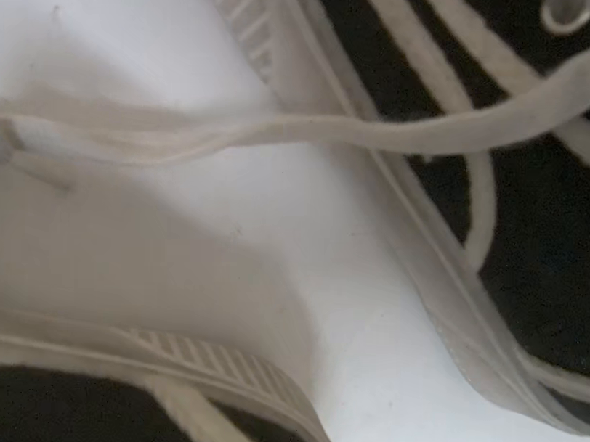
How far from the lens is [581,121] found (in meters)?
0.097

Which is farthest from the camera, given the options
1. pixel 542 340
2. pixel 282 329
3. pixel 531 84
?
pixel 282 329

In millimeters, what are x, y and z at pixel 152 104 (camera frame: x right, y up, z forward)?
(-36, 26, 125)

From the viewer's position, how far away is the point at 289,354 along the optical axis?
152 mm

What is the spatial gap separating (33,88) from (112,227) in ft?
0.111

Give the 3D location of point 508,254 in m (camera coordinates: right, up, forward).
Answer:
(0.050, -0.008, 0.119)

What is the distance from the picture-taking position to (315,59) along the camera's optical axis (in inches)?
4.79

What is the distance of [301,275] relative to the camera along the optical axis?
0.494 feet

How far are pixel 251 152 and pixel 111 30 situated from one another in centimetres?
4.4

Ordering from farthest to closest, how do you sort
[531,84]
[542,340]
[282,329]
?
[282,329]
[542,340]
[531,84]

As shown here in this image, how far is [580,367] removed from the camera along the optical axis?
4.81 inches

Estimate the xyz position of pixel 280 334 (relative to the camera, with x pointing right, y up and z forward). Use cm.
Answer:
(-0.5, -3.3, 14.9)

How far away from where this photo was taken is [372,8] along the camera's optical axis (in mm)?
112

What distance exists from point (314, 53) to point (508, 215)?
56 millimetres

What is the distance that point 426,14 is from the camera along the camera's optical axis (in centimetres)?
10.8

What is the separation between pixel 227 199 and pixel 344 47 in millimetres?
47

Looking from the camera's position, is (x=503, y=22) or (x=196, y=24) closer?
(x=503, y=22)

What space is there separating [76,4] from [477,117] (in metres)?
0.091

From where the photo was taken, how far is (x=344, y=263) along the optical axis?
157mm

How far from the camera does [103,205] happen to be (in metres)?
0.122

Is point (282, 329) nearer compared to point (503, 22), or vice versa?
point (503, 22)

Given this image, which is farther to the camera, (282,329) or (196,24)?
(282,329)

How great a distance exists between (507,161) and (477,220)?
0.015m
